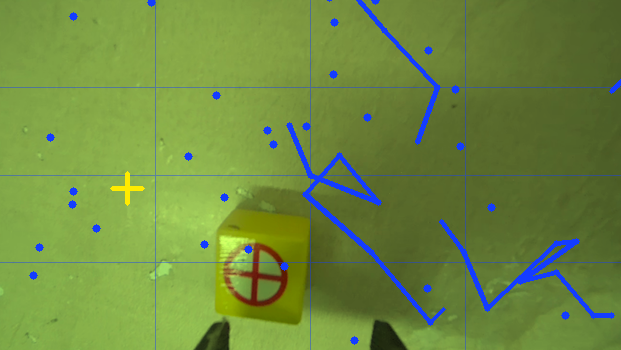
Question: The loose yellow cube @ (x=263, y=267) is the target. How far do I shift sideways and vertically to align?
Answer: left by 1.1 centimetres, then up by 1.3 centimetres

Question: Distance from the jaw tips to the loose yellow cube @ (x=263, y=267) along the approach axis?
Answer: about 1.6 centimetres

